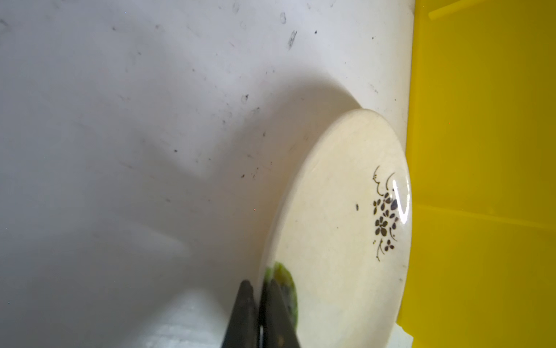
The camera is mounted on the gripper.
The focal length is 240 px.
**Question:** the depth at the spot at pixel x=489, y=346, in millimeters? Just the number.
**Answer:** 168

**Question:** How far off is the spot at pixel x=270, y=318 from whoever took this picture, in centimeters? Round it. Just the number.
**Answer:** 8

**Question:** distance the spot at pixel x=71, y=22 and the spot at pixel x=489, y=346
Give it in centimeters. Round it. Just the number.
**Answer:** 26

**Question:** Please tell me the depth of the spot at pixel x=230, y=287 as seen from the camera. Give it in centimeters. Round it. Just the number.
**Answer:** 11

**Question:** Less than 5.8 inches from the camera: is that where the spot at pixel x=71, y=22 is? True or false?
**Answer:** True.

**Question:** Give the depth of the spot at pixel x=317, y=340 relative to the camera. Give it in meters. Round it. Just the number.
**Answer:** 0.14

